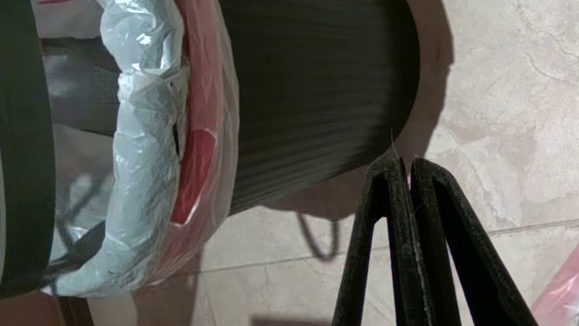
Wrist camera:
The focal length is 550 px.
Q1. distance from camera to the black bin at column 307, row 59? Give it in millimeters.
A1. Roughly 346 millimeters from the viewpoint.

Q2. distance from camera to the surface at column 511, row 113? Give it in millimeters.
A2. Roughly 397 millimeters from the viewpoint.

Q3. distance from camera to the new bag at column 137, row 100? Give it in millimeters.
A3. Roughly 235 millimeters from the viewpoint.

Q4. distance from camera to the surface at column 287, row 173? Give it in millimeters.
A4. Roughly 376 millimeters from the viewpoint.

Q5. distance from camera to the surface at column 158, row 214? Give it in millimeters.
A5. Roughly 259 millimeters from the viewpoint.

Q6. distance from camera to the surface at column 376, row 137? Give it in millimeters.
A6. Roughly 445 millimeters from the viewpoint.

